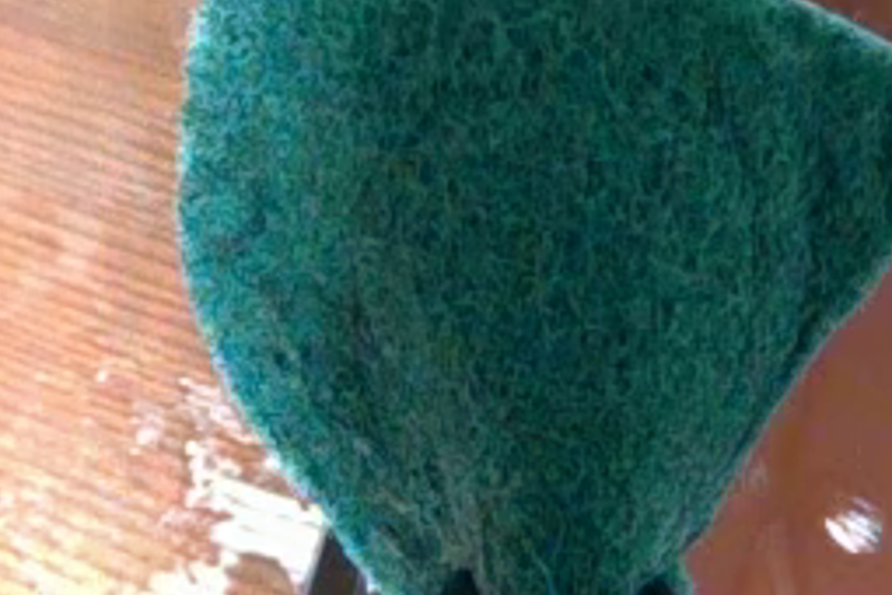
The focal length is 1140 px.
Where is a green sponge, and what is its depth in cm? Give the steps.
Pixel: (564, 166)
Edge pixels: (184, 127), (735, 467)
Span in pixels = √((735 - 184)² + (467 - 127)²) = 647 px
True span ≈ 5.4 cm
Distance from the camera = focal length × true span / span in pixels = 1140 × 5.4 / 647 = 9.5 cm
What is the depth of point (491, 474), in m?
0.087
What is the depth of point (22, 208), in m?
0.277
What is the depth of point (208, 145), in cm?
9.8
